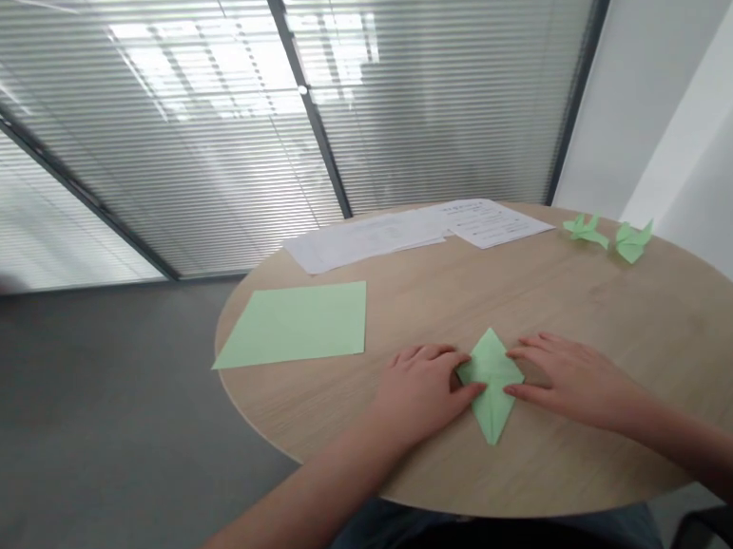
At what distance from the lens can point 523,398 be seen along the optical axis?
0.285 meters

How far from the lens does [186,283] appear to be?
2.308m

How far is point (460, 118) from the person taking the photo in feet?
4.753

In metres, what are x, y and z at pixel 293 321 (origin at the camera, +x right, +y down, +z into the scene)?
(-0.105, 0.098, 0.491)

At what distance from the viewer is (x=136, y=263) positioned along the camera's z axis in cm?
202.7

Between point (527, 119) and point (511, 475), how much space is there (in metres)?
1.714

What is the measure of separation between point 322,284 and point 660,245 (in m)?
0.683

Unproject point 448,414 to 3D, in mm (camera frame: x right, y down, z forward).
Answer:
(80, 185, 280)

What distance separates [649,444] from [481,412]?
0.149 m

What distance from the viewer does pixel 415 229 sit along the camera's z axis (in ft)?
2.356

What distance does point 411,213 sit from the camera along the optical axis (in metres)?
0.805

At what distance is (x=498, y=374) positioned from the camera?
331 mm

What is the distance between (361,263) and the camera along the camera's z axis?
2.055 feet

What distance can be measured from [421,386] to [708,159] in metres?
1.276

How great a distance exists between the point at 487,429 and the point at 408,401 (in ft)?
0.309

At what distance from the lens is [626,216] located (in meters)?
0.972

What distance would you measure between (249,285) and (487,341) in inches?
17.02

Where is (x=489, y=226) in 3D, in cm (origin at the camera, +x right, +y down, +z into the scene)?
(28.9, -15.0, 68.0)
